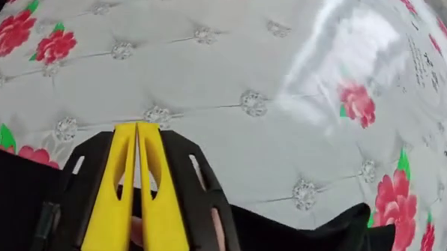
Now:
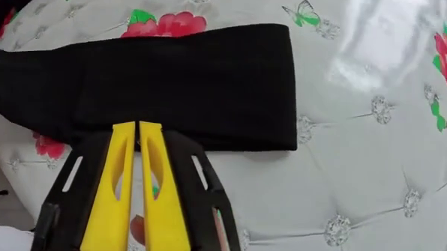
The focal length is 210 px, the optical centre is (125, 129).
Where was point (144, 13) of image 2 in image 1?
[9, 135]
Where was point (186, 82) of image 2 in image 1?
[26, 247]
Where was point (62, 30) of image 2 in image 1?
out of view
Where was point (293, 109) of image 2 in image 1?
out of view
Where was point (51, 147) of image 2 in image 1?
out of view
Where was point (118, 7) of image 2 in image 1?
out of view
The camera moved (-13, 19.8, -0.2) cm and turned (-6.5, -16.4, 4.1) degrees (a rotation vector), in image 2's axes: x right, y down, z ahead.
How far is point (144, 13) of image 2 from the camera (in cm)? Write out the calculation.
Match in image 1: (9, 135)
Lens distortion: too large to triangulate
Depth by eye ≈ 36.1 cm
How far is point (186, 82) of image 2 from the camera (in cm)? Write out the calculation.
Match in image 1: (26, 247)
Lens distortion: too large to triangulate
Depth by eye ≈ 28.0 cm
